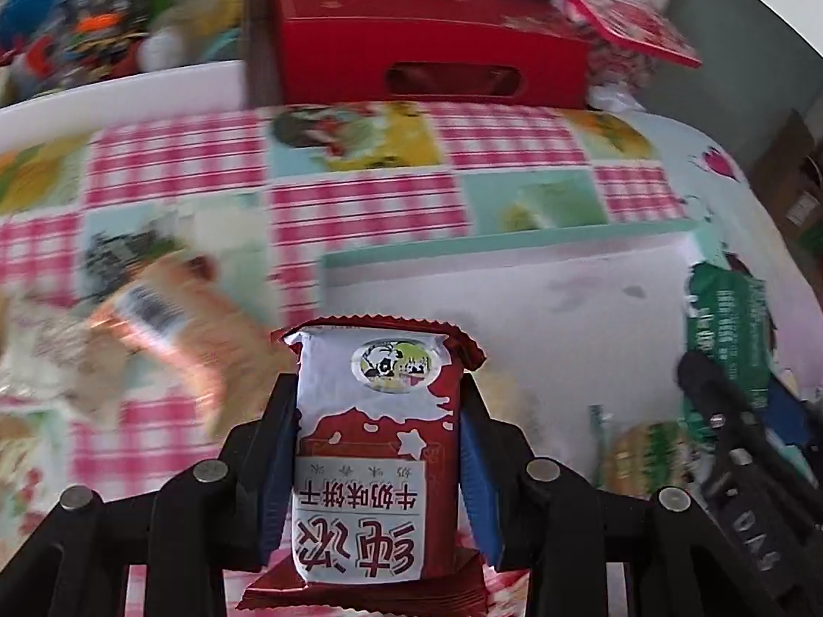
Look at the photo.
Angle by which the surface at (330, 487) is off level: 12°
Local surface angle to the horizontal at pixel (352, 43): 65°
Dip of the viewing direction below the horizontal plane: 62°
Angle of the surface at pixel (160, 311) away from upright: 78°
